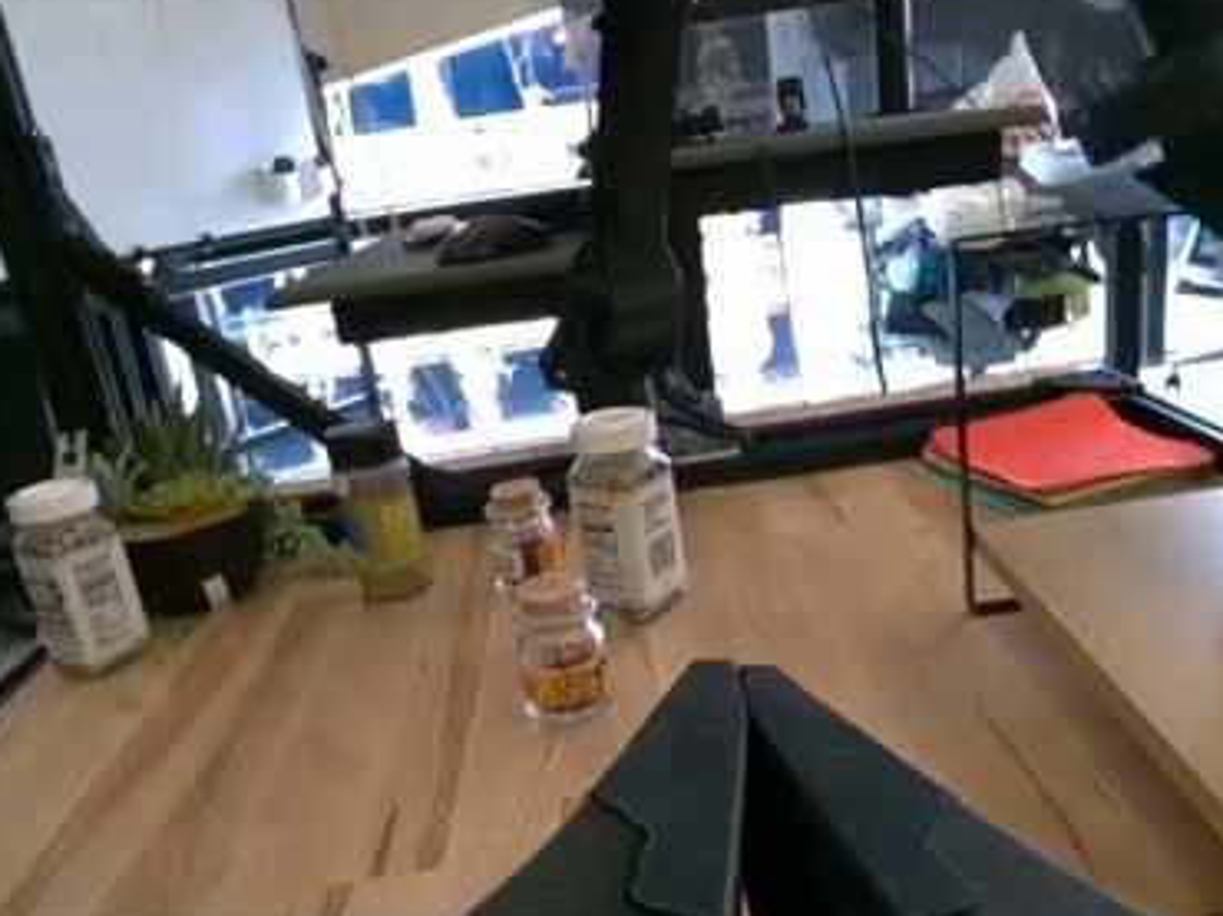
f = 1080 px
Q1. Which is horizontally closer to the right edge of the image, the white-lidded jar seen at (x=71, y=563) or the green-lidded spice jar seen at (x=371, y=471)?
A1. The green-lidded spice jar.

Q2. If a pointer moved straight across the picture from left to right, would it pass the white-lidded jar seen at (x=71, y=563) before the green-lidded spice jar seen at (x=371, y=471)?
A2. Yes.

